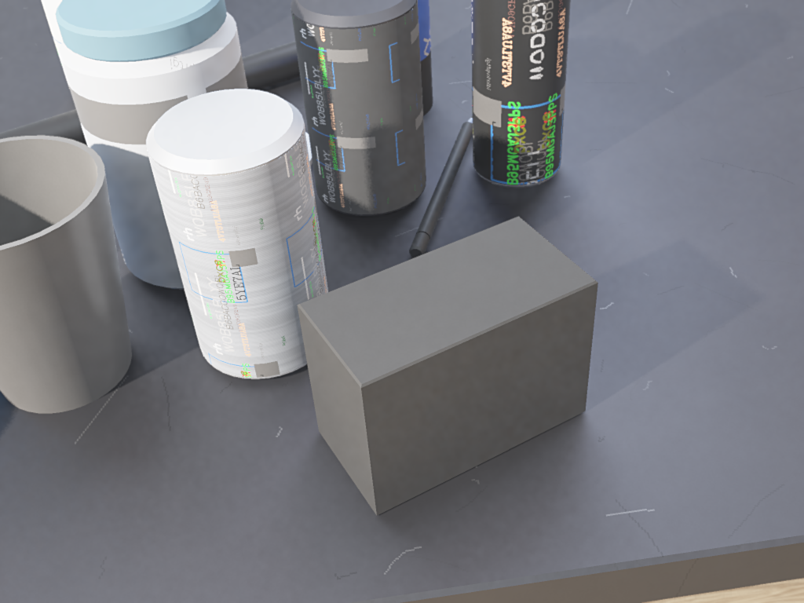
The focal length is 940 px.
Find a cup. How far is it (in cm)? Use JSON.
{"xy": [58, 277], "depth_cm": 38.9}
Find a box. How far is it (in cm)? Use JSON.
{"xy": [449, 359], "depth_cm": 35.3}
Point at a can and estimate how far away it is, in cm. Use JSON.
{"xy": [363, 102], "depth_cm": 49.4}
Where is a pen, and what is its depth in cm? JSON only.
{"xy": [441, 191], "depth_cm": 54.8}
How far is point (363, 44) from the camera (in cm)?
47.3
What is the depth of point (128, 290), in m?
0.508
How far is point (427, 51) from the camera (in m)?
0.609
